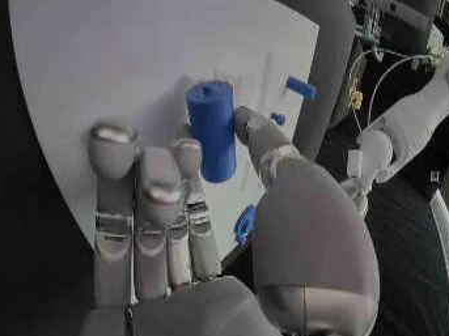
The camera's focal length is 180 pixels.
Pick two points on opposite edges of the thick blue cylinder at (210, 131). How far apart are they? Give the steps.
Real size ≈ 3.0 cm
Opposite edges: (193, 134), (233, 129)
Size in the image = sqrt((233 - 193)^2 + (134 - 129)^2) = 40 px
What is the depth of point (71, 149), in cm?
9.0
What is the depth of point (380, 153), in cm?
30.0
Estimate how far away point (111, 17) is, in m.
0.07
